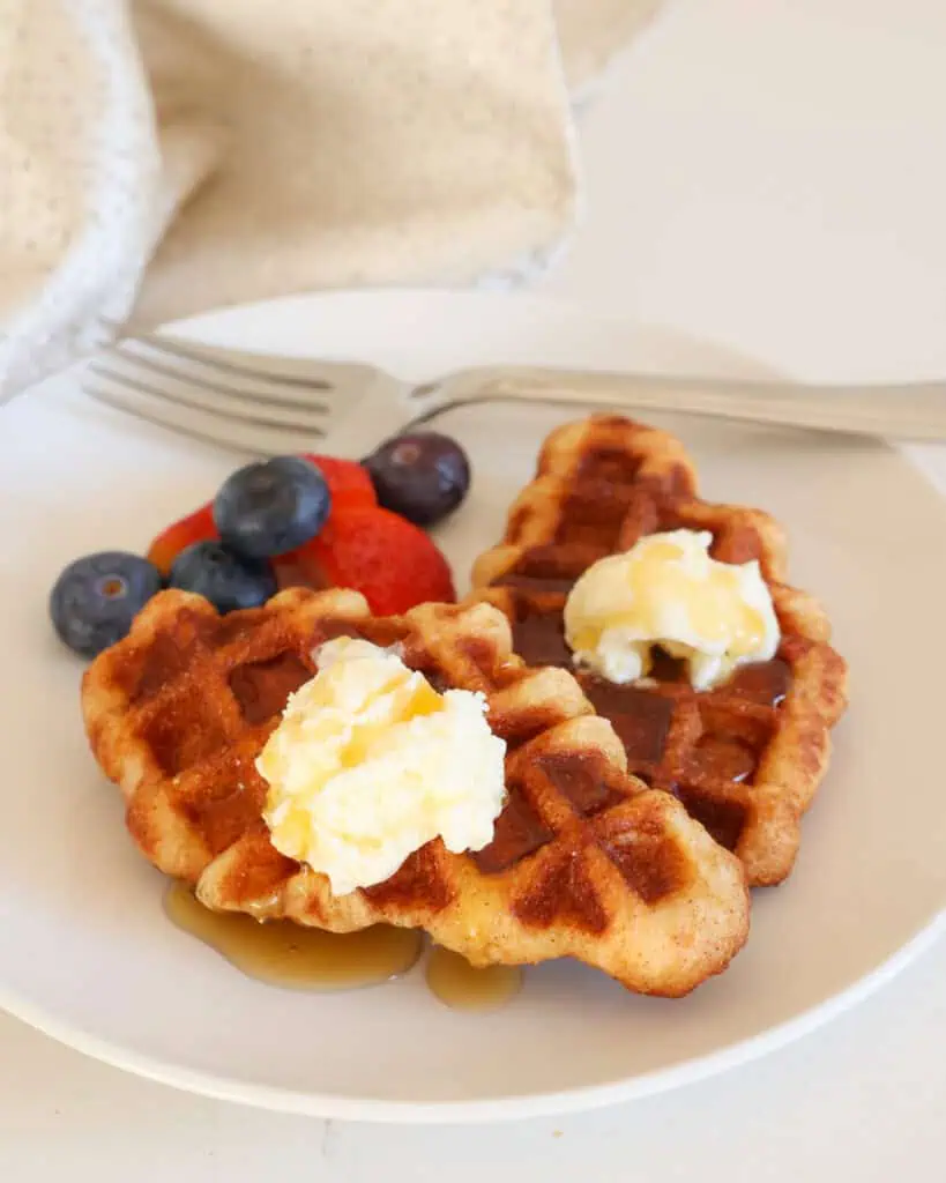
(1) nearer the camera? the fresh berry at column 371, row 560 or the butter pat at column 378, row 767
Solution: The butter pat
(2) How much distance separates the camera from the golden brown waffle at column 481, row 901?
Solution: 25.7 centimetres
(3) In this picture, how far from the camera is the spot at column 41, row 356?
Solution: 37.7 centimetres
